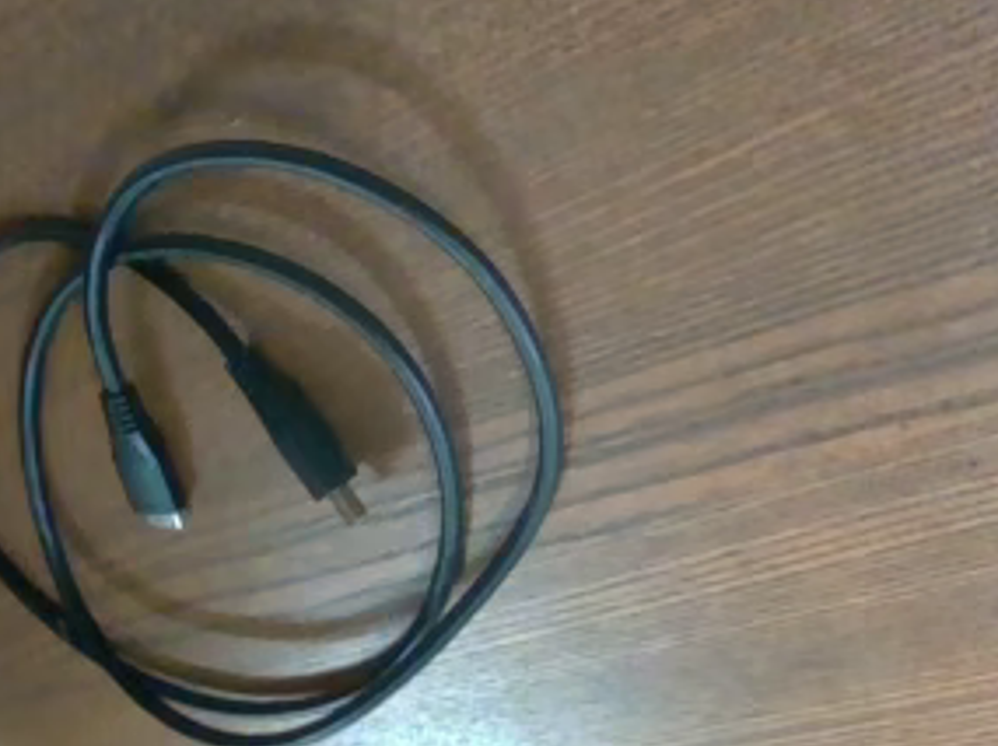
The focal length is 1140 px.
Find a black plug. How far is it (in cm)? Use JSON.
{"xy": [306, 443], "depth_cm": 28.6}
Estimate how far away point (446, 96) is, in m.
0.246
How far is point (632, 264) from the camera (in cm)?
24.9
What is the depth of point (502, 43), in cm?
23.7
